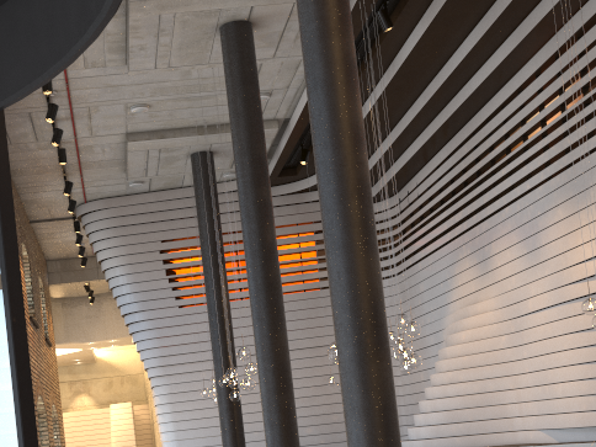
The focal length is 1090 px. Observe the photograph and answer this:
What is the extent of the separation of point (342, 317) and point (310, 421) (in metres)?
12.7

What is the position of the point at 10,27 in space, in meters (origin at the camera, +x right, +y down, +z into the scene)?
(-0.82, -0.56, 3.15)

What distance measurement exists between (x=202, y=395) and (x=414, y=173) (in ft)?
16.9

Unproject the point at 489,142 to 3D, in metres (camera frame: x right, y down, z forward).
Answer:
(2.51, -1.03, 15.15)

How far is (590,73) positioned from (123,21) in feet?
16.5

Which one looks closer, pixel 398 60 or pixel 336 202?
pixel 336 202

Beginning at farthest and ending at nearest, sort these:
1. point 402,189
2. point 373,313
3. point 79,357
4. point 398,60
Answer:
point 79,357
point 402,189
point 398,60
point 373,313

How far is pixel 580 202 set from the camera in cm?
1225

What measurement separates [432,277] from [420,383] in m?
2.11

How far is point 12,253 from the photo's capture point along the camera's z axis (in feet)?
10.4

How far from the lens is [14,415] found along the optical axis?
3.12 m

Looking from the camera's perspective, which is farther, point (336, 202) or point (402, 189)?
point (402, 189)

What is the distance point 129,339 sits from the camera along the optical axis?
3311 cm

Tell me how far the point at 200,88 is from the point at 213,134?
1.88 meters

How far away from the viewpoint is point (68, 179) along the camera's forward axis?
61.9 feet

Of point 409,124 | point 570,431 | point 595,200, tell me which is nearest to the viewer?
point 595,200

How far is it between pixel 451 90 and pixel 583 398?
4554mm

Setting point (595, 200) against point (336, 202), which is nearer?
point (336, 202)

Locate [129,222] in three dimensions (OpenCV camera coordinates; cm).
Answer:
(-316, -4, 2054)

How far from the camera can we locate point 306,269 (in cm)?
2040

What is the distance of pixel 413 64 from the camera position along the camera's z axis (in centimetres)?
1427

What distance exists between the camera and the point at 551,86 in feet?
42.9

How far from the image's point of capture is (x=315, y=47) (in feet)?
26.2
